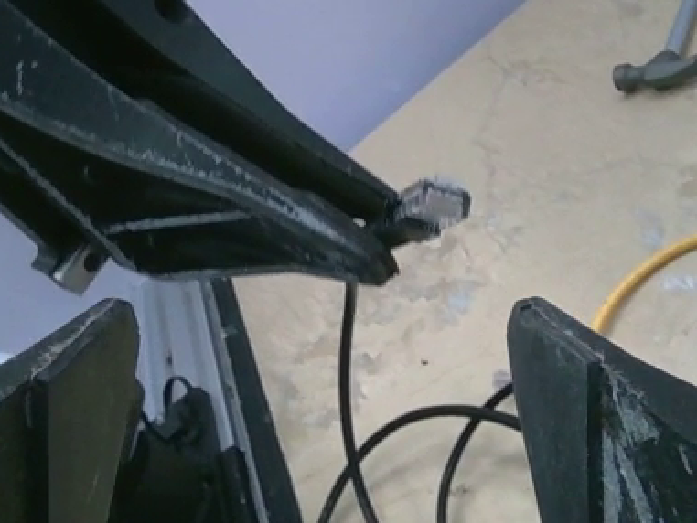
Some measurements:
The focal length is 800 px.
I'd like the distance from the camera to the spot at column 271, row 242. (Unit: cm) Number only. 20.2
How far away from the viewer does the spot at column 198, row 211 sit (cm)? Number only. 20.0
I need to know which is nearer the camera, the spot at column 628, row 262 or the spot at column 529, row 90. spot at column 628, row 262
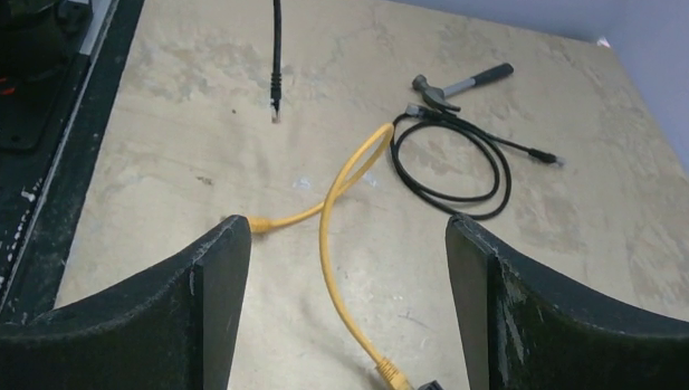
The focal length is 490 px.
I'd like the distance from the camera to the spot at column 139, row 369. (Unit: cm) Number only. 7.4
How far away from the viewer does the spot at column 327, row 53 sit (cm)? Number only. 57.9
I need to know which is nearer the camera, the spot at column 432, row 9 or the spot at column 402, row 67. spot at column 402, row 67
